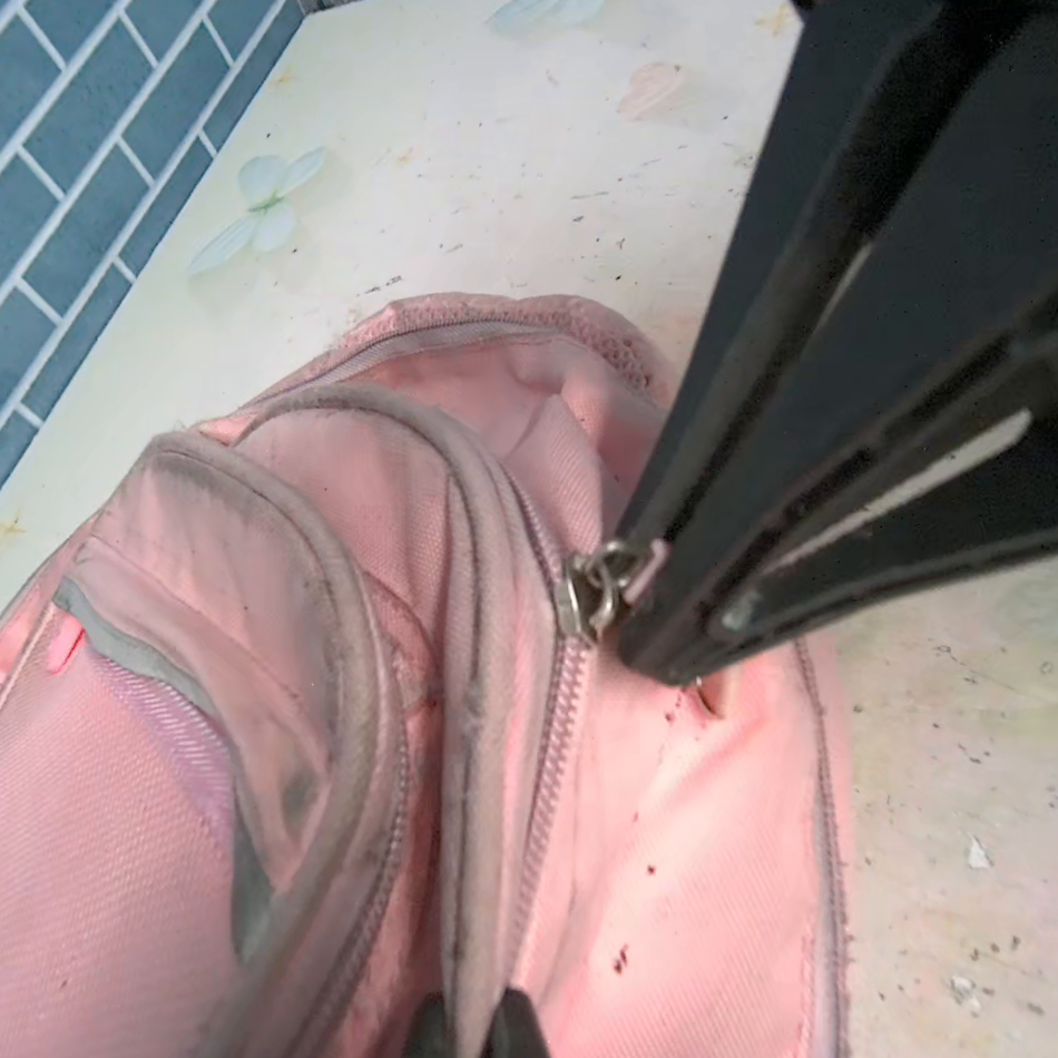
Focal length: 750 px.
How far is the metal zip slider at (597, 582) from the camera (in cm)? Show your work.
Real span ≈ 1.5 cm
Opposite edges: (574, 636), (615, 540)
Span in the image = √((615 − 574)² + (636 − 540)²) = 104 px
Depth = focal length × real span / span in the image = 750 × 1.5 / 104 = 10.8 cm
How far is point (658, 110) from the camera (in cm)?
38.0
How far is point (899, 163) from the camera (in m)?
0.084
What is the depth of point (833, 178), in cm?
8.3
